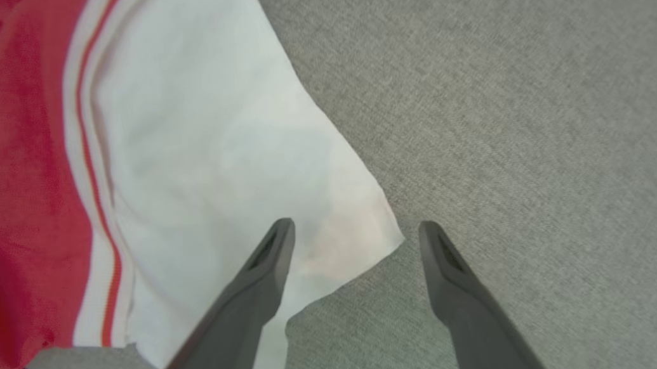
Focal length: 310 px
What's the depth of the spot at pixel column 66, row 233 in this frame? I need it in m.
0.119
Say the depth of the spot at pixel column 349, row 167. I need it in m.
0.123
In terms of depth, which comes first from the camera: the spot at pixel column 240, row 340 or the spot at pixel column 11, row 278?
spot at pixel column 240, row 340
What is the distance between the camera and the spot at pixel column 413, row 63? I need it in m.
0.124
